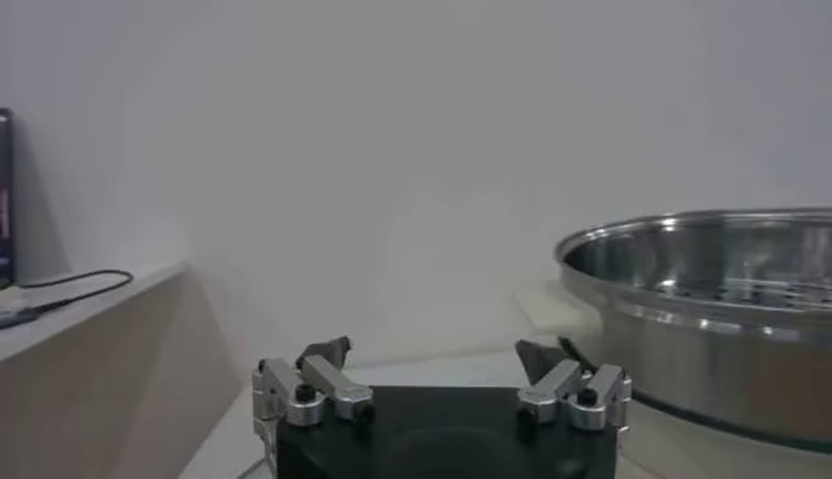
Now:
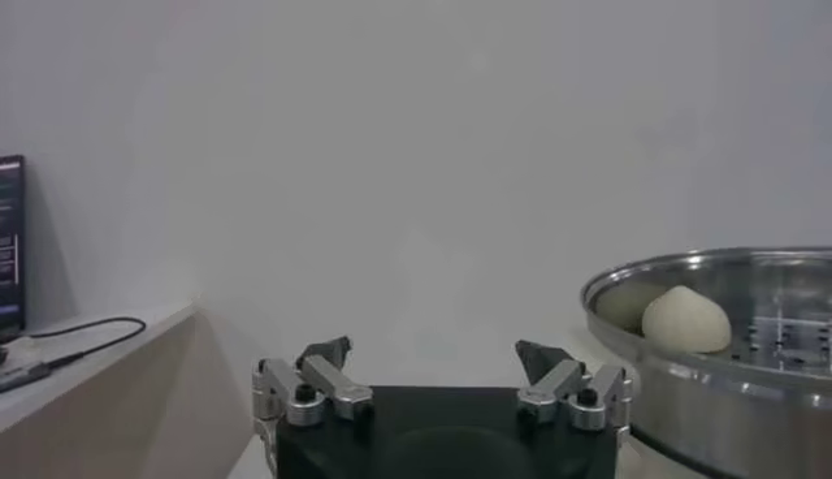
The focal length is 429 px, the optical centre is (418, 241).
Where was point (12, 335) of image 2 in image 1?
[2, 285]
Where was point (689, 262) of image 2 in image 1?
[664, 224]
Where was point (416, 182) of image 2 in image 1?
[405, 145]
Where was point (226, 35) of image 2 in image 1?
out of view
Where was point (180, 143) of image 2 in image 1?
[168, 99]
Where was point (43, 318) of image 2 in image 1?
[32, 270]
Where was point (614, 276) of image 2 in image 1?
[590, 235]
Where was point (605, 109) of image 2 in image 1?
[594, 76]
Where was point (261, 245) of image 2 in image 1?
[250, 204]
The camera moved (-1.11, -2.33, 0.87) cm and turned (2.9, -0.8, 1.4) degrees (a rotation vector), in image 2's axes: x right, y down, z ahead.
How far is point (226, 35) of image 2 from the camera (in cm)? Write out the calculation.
In image 1: out of view, so can't triangulate
Depth ≈ 62.1 cm
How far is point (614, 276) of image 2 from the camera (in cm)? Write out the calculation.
In image 1: (590, 235)
Lens distortion: small
Without the rotation = (590, 235) rotated by (-2.9, 0.8, -1.4) degrees = (597, 252)
Shift in y = 252 − 276 = -24 px
Pixels from centre = 252 − 241 = 11 px
Depth = (focal length × move down − pixels from centre × move ahead) ÷ shift = (429 × (-2.33) − 11 × 0.87) ÷ (-24) = (-999.57 − 9.57) ÷ (-24) = -1009.14 ÷ (-24) = 42.0 cm
